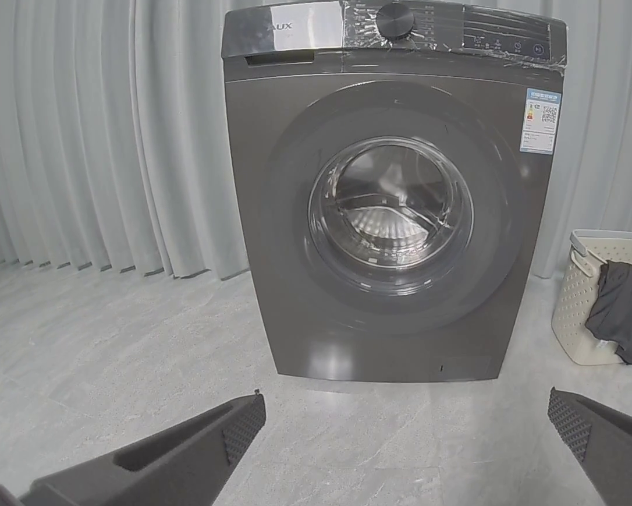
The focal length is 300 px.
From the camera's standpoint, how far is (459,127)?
408 millimetres

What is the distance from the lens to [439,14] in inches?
14.36

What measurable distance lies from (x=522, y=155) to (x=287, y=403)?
0.773 metres

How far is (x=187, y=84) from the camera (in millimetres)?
996

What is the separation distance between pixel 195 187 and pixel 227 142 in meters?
0.208

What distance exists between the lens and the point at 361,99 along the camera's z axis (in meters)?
0.432

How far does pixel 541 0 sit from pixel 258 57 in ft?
3.035

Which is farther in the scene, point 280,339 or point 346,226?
point 280,339

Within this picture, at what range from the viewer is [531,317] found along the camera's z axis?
873 mm

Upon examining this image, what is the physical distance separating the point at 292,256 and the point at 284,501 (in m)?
0.496

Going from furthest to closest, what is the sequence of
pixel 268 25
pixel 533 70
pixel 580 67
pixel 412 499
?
pixel 580 67, pixel 412 499, pixel 268 25, pixel 533 70

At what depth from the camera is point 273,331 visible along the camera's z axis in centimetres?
73.6

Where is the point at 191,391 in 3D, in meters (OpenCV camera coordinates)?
(-0.362, 0.379, 0.816)

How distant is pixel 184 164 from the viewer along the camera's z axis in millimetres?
1193

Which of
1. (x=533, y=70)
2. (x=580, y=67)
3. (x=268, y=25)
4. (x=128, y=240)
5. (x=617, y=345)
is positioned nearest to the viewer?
(x=533, y=70)

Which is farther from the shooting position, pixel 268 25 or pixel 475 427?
pixel 475 427

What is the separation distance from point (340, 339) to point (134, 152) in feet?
3.724

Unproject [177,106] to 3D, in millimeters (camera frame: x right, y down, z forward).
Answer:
(-555, -542, 1090)

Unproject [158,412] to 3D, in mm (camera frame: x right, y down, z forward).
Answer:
(-442, 418, 753)

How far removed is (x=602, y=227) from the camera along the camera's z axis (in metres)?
0.933

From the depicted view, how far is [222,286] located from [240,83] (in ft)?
3.099

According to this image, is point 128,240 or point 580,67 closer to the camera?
point 580,67

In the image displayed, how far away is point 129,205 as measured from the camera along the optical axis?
1.274 metres
